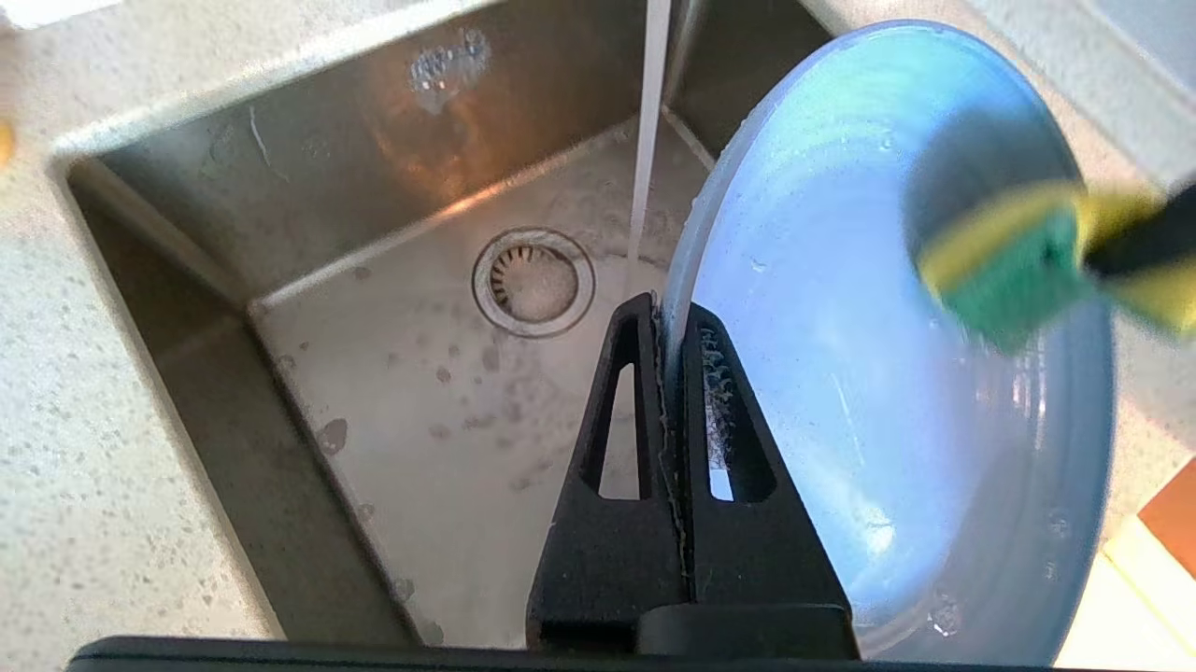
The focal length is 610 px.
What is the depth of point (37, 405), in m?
0.29
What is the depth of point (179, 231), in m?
0.41
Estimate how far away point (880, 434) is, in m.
0.22
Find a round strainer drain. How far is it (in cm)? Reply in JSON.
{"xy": [533, 272], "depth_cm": 56.9}
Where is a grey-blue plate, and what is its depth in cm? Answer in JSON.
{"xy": [945, 437], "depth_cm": 22.9}
